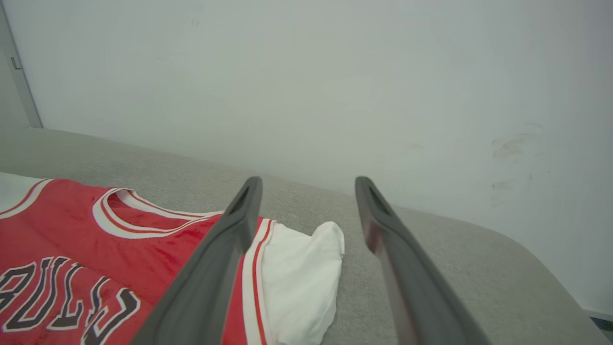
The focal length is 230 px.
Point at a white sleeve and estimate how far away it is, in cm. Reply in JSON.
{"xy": [303, 257], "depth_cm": 23.4}
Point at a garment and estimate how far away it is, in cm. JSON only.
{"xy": [96, 247], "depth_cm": 22.2}
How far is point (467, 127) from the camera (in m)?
0.491
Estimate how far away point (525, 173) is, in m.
0.499
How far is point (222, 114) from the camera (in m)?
0.599
